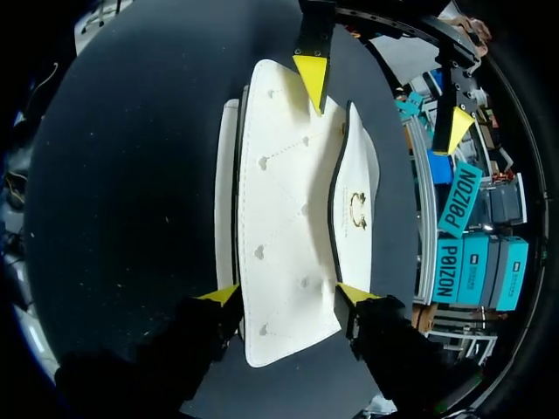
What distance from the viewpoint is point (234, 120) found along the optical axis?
138mm

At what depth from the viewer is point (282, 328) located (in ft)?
0.35

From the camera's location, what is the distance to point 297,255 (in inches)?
4.42

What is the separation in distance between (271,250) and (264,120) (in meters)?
0.08

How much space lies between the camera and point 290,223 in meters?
0.11

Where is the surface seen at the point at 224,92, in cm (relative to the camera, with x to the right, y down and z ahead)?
(-5.8, -11.2, 13.2)

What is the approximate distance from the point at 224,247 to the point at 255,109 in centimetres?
9.6

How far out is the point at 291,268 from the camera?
0.11m

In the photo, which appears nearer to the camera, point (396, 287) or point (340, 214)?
point (340, 214)

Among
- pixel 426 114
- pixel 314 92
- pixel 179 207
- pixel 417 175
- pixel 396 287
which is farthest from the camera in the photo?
pixel 426 114

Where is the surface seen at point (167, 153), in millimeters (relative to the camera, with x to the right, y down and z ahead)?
(-88, -46, 107)

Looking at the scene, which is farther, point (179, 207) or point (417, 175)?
point (417, 175)

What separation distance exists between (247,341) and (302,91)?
180mm

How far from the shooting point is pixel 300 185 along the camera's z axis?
11.8 cm

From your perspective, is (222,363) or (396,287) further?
(396,287)

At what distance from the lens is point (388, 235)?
28.7cm

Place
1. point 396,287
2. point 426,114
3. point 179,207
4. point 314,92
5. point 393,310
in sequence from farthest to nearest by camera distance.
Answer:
point 426,114, point 396,287, point 179,207, point 314,92, point 393,310

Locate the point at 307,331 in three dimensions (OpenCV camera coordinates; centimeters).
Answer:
(1.4, 8.8, 12.1)

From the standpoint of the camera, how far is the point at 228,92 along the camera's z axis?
0.13m

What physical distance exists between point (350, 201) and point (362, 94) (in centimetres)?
28.7

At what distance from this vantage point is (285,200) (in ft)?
0.36

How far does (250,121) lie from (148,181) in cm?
8.1

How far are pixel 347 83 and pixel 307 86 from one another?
0.821ft
